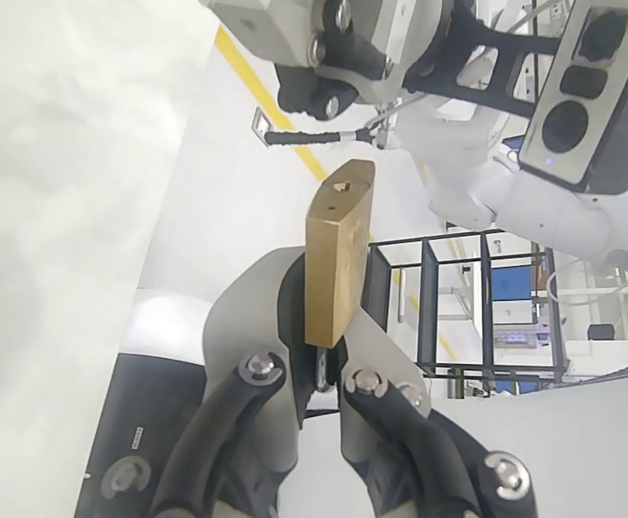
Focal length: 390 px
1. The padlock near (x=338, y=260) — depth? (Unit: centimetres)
9.1 centimeters
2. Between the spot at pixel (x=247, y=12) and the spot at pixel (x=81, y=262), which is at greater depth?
the spot at pixel (x=81, y=262)
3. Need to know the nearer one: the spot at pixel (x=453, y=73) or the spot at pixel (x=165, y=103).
the spot at pixel (x=453, y=73)
